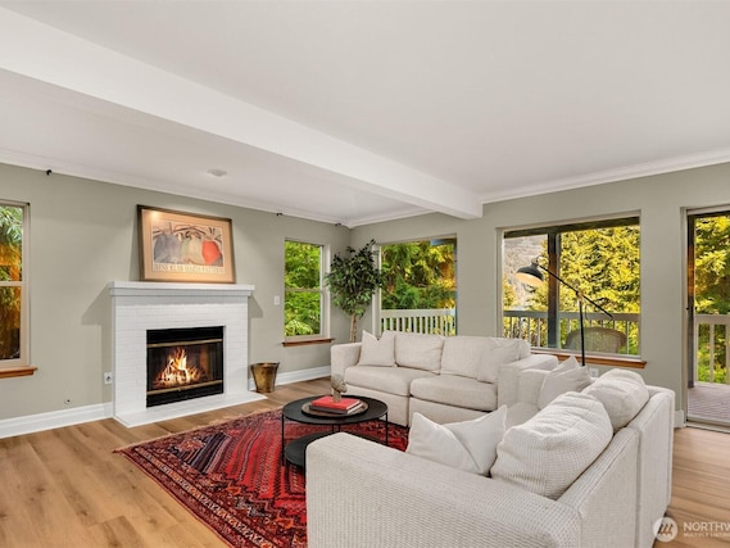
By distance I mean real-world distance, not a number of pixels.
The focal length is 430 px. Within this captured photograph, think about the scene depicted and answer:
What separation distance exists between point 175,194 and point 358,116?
2780 millimetres

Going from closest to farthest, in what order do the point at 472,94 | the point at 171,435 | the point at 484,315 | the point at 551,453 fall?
the point at 551,453, the point at 472,94, the point at 171,435, the point at 484,315

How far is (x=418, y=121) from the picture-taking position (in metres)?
3.09

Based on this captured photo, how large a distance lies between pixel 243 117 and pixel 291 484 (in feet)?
7.79

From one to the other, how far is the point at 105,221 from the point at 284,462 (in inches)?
119

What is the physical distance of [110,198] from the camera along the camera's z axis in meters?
4.34

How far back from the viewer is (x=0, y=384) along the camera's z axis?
3.66 meters

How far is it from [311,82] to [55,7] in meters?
1.22

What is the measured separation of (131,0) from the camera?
182 centimetres

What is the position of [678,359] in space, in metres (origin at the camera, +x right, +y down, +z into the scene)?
(2.84, 0.78, 3.95)

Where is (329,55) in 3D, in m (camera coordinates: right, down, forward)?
(-0.19, -1.13, 2.23)

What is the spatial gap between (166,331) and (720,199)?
547 centimetres

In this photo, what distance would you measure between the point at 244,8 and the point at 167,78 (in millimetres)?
822

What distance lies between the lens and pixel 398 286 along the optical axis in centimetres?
678

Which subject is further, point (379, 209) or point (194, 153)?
point (379, 209)

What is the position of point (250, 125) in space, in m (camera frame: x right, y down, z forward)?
(-0.75, -0.98, 2.84)

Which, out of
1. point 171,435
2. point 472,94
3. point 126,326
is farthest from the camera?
point 126,326

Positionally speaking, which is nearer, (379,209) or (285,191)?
(285,191)

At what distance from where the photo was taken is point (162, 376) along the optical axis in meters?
4.67

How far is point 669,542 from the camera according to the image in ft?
7.12

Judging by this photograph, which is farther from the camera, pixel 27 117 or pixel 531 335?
pixel 531 335

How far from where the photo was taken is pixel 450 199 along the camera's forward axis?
188 inches

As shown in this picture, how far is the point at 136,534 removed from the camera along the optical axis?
2.18 m
